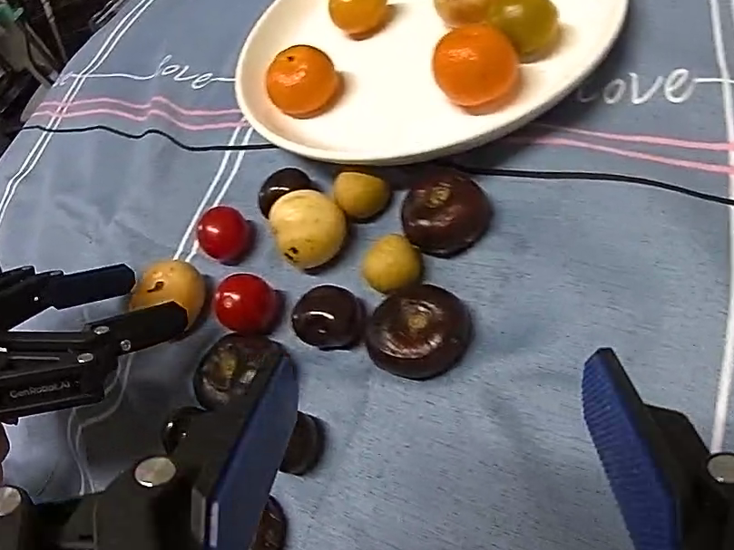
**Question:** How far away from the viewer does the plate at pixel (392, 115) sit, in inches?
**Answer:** approx. 12.7 inches

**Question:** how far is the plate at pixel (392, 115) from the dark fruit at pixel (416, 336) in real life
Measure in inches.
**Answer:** approx. 5.8 inches

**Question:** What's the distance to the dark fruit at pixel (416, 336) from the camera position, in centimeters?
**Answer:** approx. 22.4 centimeters

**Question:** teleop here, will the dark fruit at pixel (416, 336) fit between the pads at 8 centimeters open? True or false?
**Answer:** true

